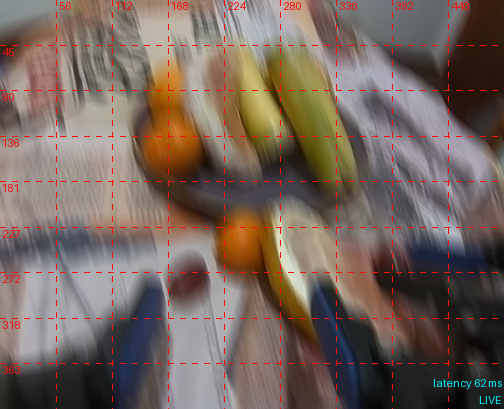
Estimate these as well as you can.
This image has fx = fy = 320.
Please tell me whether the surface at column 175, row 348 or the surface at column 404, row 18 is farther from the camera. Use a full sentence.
As for the surface at column 175, row 348 and the surface at column 404, row 18, the farther away is the surface at column 404, row 18.

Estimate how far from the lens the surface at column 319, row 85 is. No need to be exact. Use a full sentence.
From the viewpoint of this photo, the surface at column 319, row 85 is 8 inches away.

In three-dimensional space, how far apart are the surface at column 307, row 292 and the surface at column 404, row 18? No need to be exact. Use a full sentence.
From the surface at column 307, row 292 to the surface at column 404, row 18 it is 86 inches.

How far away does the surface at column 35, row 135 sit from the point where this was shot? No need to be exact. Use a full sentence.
The z-distance from the camera to the surface at column 35, row 135 is 8 inches.

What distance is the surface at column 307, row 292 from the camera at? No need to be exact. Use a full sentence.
The scene depth at the surface at column 307, row 292 is 6 inches.

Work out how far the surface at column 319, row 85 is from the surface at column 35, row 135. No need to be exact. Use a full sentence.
The distance from the surface at column 319, row 85 to the surface at column 35, row 135 is 9 inches.

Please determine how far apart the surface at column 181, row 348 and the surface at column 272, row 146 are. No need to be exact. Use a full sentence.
Measured in 3D, the distance from the surface at column 181, row 348 to the surface at column 272, row 146 is 6 inches.

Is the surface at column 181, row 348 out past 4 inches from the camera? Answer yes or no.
yes

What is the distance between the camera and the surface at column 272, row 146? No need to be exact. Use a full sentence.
Relative to the camera, the surface at column 272, row 146 sits at a depth of 9 inches.

